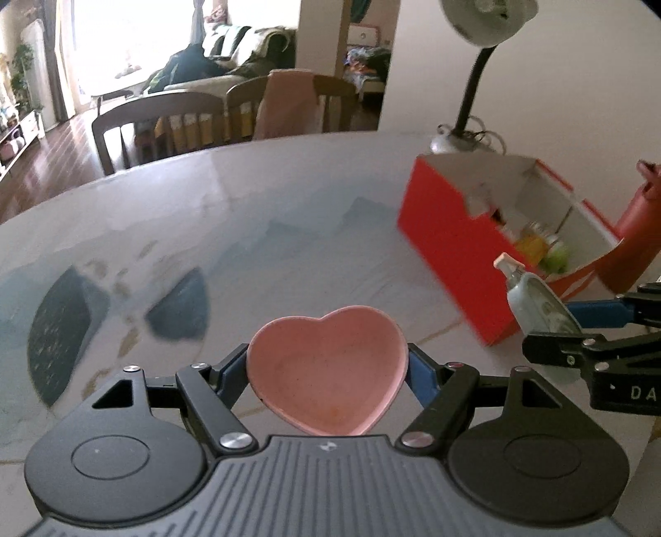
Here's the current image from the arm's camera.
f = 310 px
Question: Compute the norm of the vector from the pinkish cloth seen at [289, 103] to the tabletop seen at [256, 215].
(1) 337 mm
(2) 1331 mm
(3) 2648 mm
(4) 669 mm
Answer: (4)

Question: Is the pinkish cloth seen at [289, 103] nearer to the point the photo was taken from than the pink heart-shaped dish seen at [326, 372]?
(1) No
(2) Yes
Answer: (1)

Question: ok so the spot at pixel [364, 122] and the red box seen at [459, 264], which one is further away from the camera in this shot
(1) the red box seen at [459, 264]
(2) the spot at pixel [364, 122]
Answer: (2)

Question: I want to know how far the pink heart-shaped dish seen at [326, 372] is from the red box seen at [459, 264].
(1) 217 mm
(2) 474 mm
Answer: (1)

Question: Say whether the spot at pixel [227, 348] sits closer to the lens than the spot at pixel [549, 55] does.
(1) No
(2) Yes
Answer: (2)

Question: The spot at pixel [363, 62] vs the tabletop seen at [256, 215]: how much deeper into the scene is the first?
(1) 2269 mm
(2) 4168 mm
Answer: (1)

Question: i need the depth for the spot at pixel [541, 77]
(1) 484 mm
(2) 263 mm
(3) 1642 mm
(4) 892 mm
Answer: (1)

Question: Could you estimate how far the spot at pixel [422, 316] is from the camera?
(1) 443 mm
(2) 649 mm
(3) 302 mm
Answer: (3)

